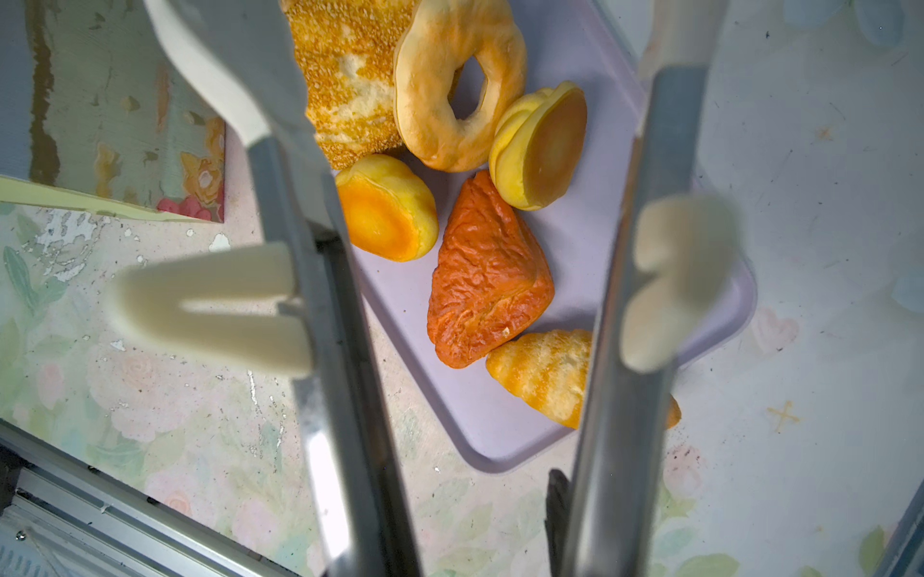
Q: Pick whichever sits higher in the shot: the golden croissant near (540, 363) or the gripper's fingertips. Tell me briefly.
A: The golden croissant near (540, 363) is higher in the shot.
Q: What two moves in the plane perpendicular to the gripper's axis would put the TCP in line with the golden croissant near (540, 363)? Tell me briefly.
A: It's 5.5 centimeters to the right and 5.9 centimeters down.
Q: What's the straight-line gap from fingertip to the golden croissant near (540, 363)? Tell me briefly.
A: About 15.6 centimeters from the golden croissant near (540, 363).
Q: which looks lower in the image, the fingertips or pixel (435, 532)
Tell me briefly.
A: In the image, pixel (435, 532) appears lower than the fingertips.
